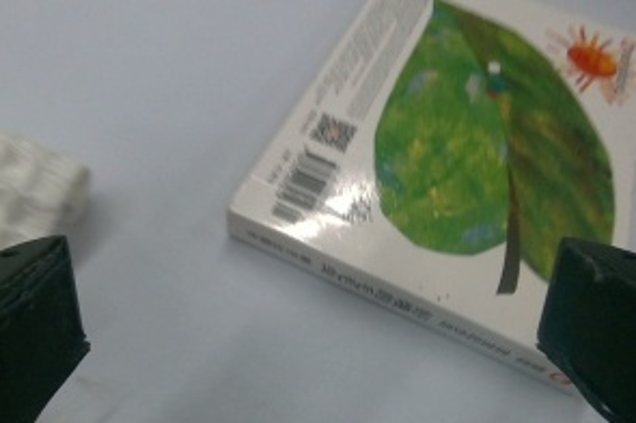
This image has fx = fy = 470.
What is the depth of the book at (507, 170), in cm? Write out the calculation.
True size ≈ 12.8 cm
Edges: (313, 80), (628, 226)
Size in the image = sqrt((628 - 313)^2 + (226 - 80)^2) = 347 px
Depth = focal length * true size / size in the image = 470 * 12.8 / 347 = 17.3 cm
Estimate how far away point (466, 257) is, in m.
0.154
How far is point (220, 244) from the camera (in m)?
0.168
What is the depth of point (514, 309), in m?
0.146
